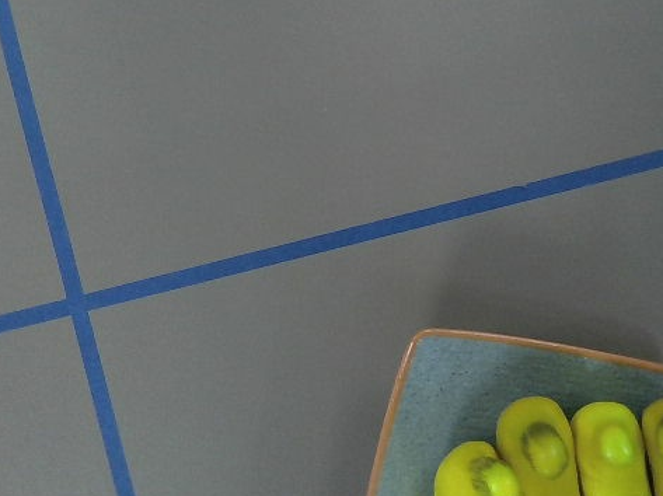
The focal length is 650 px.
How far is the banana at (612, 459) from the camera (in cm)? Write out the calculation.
True size ≈ 3.1 cm
Opposite edges: (577, 465), (644, 454)
Size in pixels = sqrt((644 - 577)^2 + (465 - 454)^2) = 68 px
Distance from the camera = focal length * true size / size in pixels = 650 * 3.1 / 68 = 29.6 cm
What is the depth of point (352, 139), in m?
0.381
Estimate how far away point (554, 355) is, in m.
0.325
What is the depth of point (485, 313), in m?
0.383
